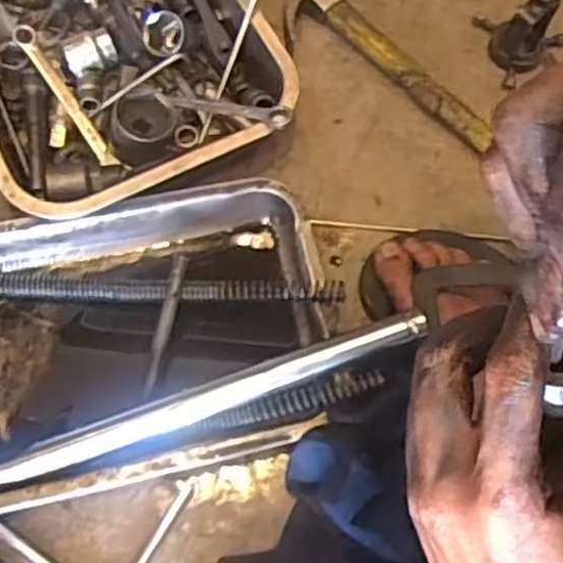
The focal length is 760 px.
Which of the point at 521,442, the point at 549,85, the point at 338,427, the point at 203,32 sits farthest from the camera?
the point at 203,32

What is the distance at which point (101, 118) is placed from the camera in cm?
68.1

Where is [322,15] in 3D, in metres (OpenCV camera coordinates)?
(0.042, -0.267, 0.744)

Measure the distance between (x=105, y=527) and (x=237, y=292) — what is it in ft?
0.651

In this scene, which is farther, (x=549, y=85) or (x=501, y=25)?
(x=501, y=25)

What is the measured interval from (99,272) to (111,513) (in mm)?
186

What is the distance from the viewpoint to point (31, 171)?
652mm

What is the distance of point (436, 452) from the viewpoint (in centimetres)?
26.1

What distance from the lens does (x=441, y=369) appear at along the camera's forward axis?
0.268 meters

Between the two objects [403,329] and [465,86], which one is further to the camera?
[465,86]

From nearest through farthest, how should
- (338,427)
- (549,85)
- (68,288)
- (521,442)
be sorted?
1. (549,85)
2. (521,442)
3. (338,427)
4. (68,288)

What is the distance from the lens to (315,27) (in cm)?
75.1

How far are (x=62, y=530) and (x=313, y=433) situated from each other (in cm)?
19.8

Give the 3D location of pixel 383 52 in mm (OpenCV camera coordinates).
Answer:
(99, -223, 723)

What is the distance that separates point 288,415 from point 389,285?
13.6 cm

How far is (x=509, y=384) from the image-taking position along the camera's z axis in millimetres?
237

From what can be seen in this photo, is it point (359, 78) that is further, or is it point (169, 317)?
point (359, 78)

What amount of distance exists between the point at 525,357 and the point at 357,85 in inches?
21.48

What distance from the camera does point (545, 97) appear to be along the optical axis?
0.185 m

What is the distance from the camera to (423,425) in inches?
10.47

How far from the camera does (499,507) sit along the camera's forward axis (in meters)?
0.240

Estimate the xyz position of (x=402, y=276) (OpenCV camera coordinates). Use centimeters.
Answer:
(9.9, -0.4, 62.3)

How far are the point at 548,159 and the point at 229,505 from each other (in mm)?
469
